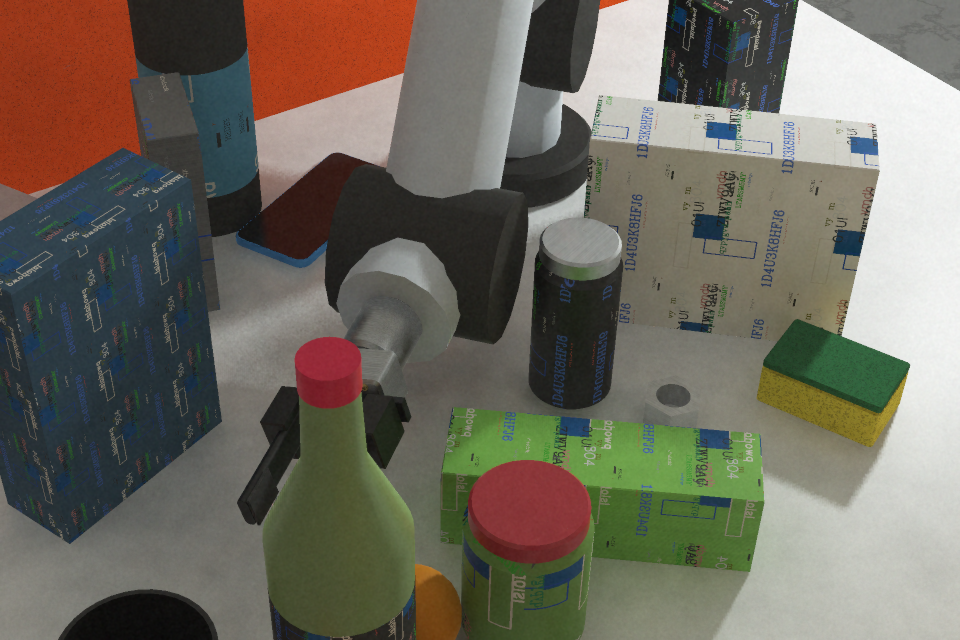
1. farther from camera: the sponge at [832, 382] or pixel [78, 320]?
The sponge at [832, 382].
2. Report the depth value at the bottle at [338, 518].
27.6 in.
3. Tell me the distance between the camera and the phone at [301, 214].
49.1 in.
4. Which is at less depth: pixel [539, 112] or the jar at [526, 554]?
The jar at [526, 554].
5. From this vantage point, how far off is pixel [525, 208]?
41.6 in.
6. Identify the one closer to the camera: pixel [304, 247] or pixel [83, 510].
Pixel [83, 510].
